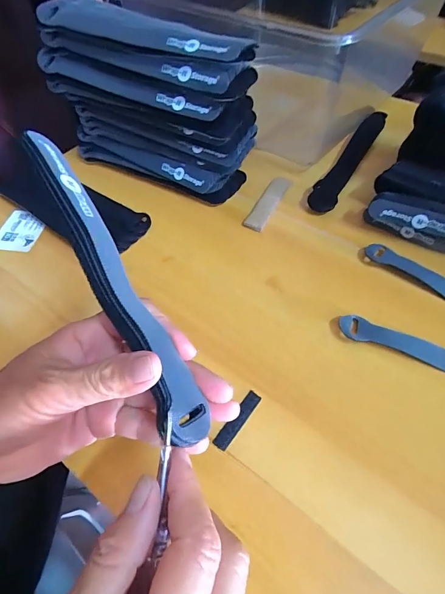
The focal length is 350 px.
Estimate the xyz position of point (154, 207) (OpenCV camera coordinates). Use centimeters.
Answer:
(-7.9, -10.2, 39.7)

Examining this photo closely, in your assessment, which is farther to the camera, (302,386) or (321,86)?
(321,86)

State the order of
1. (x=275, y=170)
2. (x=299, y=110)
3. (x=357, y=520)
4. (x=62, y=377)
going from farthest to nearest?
(x=299, y=110), (x=275, y=170), (x=357, y=520), (x=62, y=377)

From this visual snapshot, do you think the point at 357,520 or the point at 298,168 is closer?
the point at 357,520

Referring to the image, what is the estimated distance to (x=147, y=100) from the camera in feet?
1.082

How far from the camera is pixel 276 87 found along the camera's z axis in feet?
1.760

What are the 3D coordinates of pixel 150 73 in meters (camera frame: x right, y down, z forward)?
(-0.067, -0.209, 0.323)

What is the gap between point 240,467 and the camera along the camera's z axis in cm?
23.3

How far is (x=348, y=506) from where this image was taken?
0.218 m

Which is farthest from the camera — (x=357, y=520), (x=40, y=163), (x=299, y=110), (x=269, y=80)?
(x=269, y=80)

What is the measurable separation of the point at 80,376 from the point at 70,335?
35 mm

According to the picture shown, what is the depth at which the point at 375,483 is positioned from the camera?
22.6cm

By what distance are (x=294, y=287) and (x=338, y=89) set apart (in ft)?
1.091

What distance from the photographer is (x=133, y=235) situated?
1.186ft

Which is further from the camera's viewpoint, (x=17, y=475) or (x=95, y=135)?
(x=95, y=135)

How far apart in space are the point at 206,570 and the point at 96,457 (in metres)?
0.145

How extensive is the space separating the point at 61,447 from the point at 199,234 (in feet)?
0.766

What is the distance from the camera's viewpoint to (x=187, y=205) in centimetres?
39.1

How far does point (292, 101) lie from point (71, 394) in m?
0.503

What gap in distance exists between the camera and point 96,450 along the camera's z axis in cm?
24.4

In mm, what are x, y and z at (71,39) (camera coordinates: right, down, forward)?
(-143, -243, 327)

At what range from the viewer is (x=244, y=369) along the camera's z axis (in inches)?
10.80

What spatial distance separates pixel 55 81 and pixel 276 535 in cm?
44.7
